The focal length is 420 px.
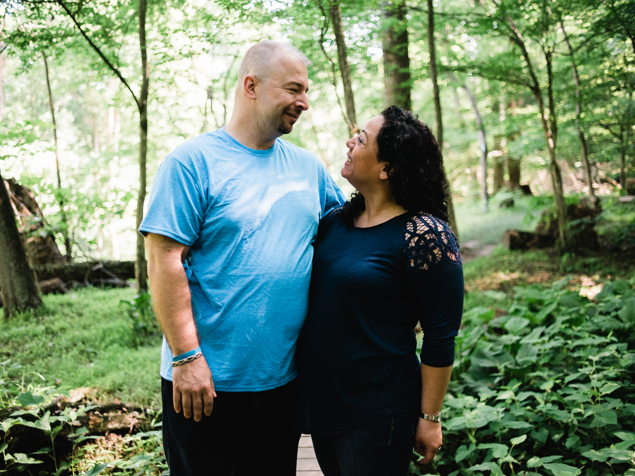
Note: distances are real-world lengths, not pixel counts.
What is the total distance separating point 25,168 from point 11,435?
566 centimetres

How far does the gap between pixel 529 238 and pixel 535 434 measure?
724 centimetres

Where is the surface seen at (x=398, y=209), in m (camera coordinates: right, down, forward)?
(0.32, -0.11, 1.66)

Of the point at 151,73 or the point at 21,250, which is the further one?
the point at 151,73

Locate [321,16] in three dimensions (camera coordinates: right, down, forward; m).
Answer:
(0.04, -2.35, 4.46)

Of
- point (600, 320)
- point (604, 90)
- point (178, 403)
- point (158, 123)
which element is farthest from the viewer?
point (158, 123)

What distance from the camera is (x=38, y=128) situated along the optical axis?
6.30 m

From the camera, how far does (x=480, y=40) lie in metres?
8.98

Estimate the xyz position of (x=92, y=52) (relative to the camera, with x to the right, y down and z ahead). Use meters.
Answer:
(-3.13, -2.59, 5.80)

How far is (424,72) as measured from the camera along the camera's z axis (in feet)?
20.0

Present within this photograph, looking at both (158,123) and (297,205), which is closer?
(297,205)

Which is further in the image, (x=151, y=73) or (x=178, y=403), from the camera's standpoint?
(x=151, y=73)

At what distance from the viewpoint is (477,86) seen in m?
12.5

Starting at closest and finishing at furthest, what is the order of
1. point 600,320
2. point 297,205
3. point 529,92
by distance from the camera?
point 297,205 < point 600,320 < point 529,92

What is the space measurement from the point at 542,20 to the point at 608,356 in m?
5.60

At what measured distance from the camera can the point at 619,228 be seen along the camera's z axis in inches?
311

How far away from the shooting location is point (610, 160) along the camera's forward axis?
28.3 feet

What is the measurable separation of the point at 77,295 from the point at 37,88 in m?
12.7

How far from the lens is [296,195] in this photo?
5.84 ft

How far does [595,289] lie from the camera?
19.6 feet

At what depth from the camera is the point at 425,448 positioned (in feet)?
5.07

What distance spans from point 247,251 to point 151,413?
7.34ft

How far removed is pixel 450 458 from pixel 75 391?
2.81 m
